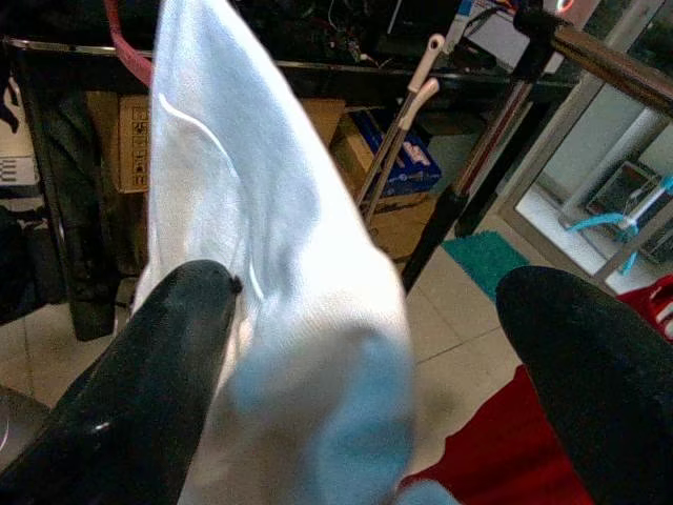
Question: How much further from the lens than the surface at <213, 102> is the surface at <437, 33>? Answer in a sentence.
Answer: Relative to the surface at <213, 102>, the surface at <437, 33> is further back by 79.3 centimeters.

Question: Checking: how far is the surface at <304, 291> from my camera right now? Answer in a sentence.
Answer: From where the picture was taken, the surface at <304, 291> is about 8.5 centimeters away.

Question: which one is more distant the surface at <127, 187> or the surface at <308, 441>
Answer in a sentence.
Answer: Given the surface at <127, 187> and the surface at <308, 441>, the farther one from the lens is the surface at <127, 187>.

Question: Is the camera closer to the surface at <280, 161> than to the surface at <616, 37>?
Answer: Yes

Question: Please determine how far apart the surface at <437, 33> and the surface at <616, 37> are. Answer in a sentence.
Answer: The vector from the surface at <437, 33> to the surface at <616, 37> has a length of 63.0 centimeters.

